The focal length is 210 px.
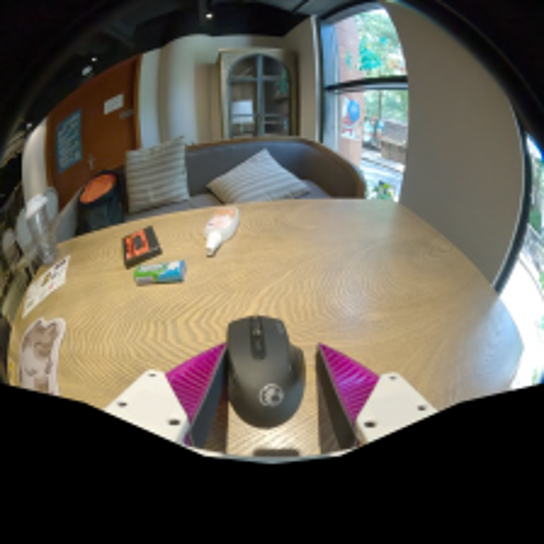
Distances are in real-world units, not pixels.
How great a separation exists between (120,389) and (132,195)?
1314 mm

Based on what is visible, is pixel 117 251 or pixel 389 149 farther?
pixel 389 149

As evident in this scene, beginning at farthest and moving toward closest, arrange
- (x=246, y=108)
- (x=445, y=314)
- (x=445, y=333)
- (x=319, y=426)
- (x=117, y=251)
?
(x=246, y=108) → (x=117, y=251) → (x=445, y=314) → (x=445, y=333) → (x=319, y=426)

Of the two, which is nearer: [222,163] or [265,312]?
[265,312]

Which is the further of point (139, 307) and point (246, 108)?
point (246, 108)

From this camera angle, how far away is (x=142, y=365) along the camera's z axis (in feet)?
0.616

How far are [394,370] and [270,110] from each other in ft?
8.191

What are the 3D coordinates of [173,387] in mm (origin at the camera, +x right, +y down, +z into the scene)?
(-52, 61, 90)

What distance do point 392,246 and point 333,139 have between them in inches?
73.98

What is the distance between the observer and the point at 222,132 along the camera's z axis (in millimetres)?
1923

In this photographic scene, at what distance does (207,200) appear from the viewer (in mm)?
1166

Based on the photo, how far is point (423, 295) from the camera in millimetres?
269

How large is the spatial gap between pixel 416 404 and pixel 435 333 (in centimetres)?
21.2

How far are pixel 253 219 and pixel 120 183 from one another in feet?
4.093

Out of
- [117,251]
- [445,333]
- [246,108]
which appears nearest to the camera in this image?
[445,333]

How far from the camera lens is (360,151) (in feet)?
4.786

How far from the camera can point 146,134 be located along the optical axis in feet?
6.064

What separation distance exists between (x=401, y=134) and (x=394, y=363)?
1424 mm

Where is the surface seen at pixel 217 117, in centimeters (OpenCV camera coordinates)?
(-64.6, -180.0, 194.7)

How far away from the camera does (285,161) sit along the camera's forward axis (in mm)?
1298

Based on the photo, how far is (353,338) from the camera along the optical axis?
221mm

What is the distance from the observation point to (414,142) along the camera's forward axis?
29.39 inches

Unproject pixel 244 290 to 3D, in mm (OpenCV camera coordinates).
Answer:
(-38, 26, 285)
